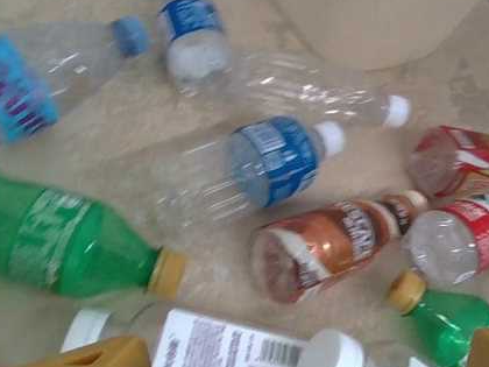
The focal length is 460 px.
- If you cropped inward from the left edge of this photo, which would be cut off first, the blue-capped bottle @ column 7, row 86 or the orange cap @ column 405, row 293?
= the blue-capped bottle
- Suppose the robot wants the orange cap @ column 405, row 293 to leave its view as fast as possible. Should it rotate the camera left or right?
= left
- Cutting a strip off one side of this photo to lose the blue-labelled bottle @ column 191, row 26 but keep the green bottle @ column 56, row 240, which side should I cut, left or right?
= right
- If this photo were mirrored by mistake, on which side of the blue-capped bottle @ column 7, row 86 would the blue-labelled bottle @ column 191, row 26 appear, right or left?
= left
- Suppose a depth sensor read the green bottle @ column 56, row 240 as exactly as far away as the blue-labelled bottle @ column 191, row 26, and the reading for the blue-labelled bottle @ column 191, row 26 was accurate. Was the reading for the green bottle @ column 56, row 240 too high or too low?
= too high
